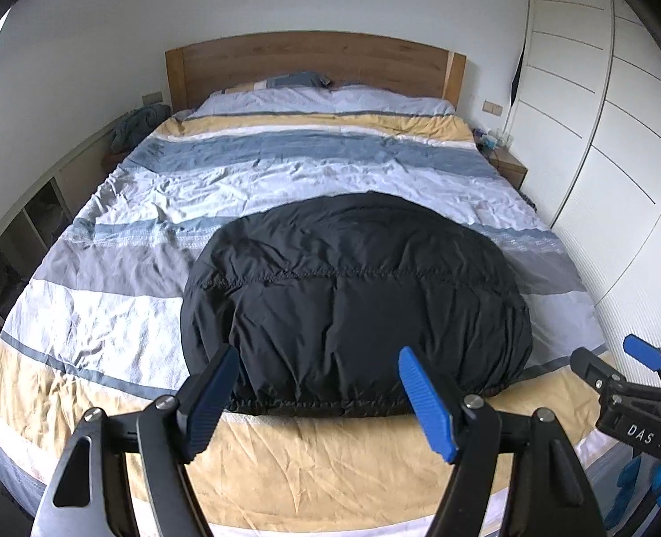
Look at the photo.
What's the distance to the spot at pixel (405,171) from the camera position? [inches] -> approximately 34.0 in
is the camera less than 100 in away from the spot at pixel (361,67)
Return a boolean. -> true
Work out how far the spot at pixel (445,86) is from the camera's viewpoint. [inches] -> approximately 52.4 in
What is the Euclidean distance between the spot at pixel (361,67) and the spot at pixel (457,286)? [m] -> approximately 1.517 m
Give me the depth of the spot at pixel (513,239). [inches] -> approximately 25.8 in
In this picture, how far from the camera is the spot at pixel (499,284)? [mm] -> approximately 395 mm
